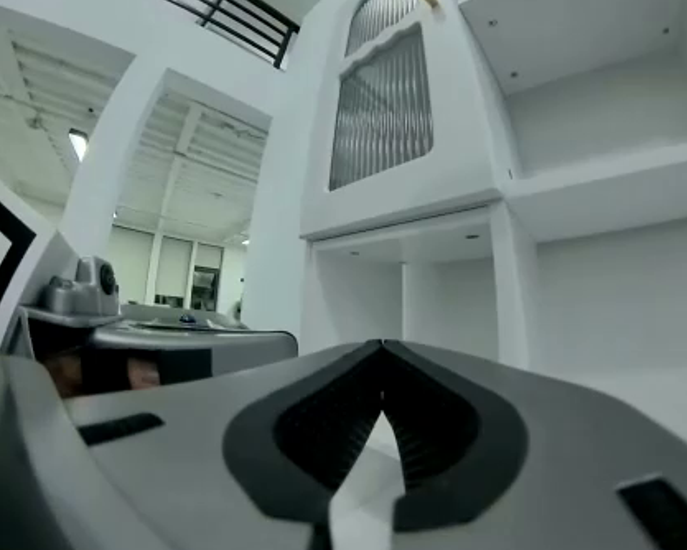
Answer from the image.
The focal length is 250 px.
How far from the camera would you say the surface at 186,264 is?
A) 316 cm
B) 622 cm
B
Can you measure the surface at 186,264 to the surface at 223,341?
A) 359 cm
B) 732 cm
C) 176 cm
B
Looking from the camera, how much further away is the surface at 205,285 than the surface at 223,341?
A) 230 cm
B) 383 cm
C) 1064 cm
D) 638 cm
D
Which has the larger depth value, the surface at 218,178 or the surface at 579,37?
A) the surface at 218,178
B) the surface at 579,37
A
